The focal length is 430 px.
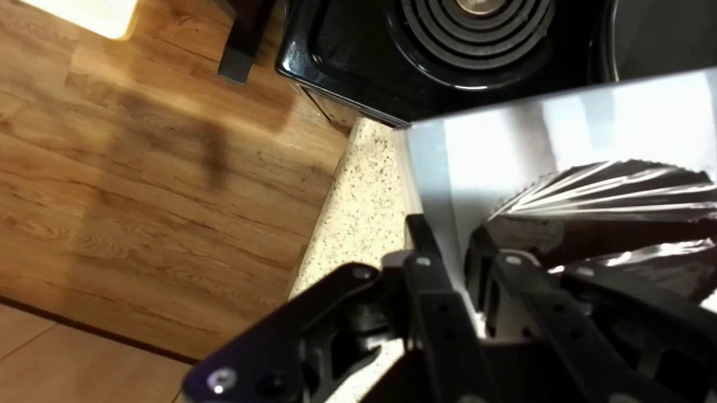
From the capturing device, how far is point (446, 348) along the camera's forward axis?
0.084 meters

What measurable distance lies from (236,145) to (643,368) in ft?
4.269

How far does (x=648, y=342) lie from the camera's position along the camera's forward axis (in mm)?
103

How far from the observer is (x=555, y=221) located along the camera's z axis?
158mm

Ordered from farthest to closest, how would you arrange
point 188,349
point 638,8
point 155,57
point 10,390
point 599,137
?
point 188,349 → point 155,57 → point 10,390 → point 638,8 → point 599,137

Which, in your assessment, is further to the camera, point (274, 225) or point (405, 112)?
point (274, 225)

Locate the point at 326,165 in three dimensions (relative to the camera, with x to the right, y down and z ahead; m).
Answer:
(-0.097, -0.110, 1.329)

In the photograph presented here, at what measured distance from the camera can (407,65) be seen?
1.335 ft

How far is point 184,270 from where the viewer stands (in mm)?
1361

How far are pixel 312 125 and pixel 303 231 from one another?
1.073 ft

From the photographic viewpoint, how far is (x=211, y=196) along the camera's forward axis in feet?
4.370

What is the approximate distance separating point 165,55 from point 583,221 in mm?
1354

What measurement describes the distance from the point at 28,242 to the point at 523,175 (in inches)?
62.58

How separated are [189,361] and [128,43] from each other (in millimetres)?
973

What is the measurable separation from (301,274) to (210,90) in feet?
3.180

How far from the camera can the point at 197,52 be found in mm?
1272

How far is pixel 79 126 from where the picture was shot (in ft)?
4.247

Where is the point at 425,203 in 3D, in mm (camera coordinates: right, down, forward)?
(26, 1, 165)

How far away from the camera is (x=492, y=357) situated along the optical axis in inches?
3.55

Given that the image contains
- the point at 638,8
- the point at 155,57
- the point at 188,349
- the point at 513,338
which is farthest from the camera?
the point at 188,349

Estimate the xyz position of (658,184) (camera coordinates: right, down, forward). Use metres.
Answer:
(0.109, -0.006, 0.156)

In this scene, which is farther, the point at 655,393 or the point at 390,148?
the point at 390,148

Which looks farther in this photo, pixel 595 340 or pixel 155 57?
pixel 155 57
